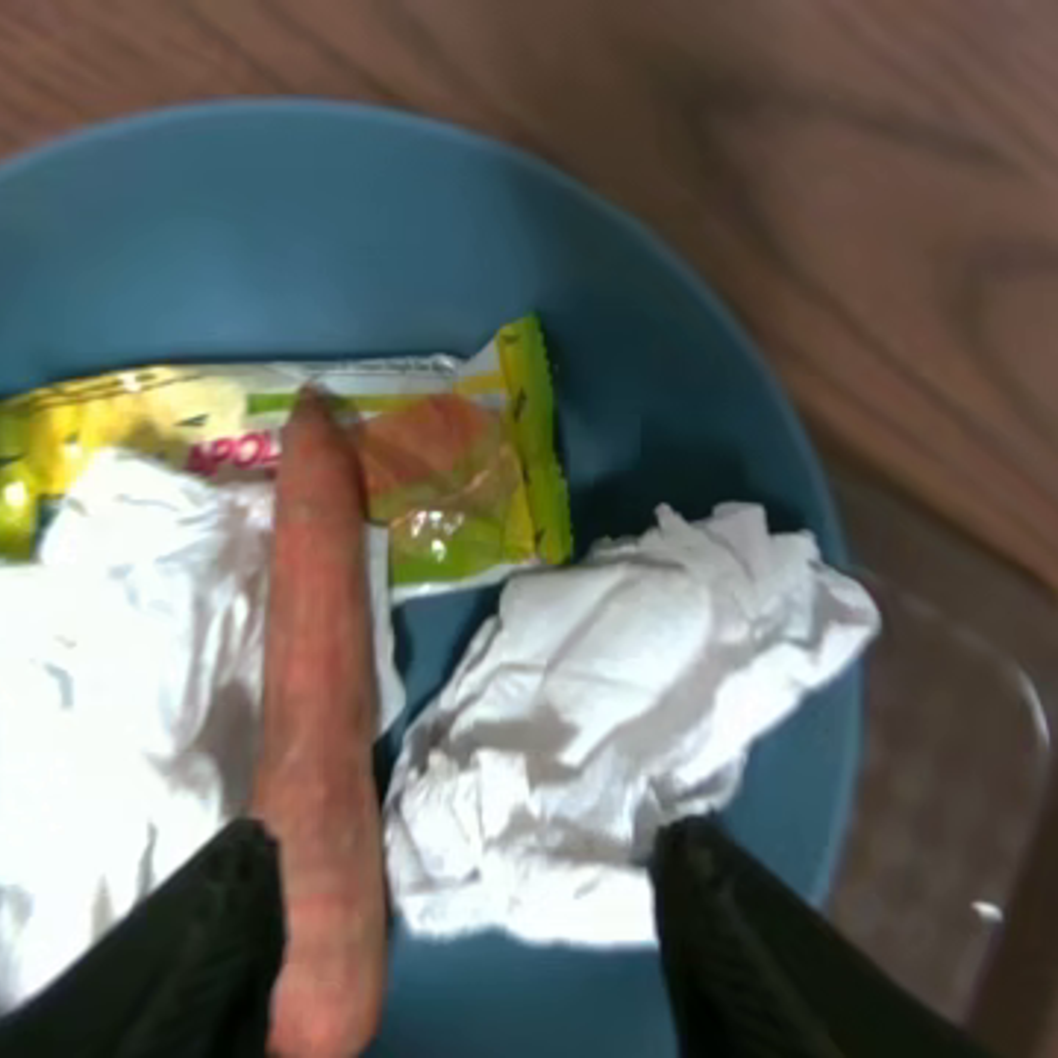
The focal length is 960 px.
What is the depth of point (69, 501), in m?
0.176
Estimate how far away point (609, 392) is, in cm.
20.3
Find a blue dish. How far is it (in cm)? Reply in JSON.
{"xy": [227, 230], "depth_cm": 18.5}
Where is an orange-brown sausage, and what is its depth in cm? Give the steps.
Pixel: (312, 797)
Opposite edges: (262, 728), (373, 723)
Apparent size = sqrt((373 - 262)^2 + (728 - 723)^2) = 111 px
Real size ≈ 2.0 cm
Depth = focal length * real size / apparent size = 960 * 2.0 / 111 = 17.3 cm
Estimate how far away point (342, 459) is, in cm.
18.7
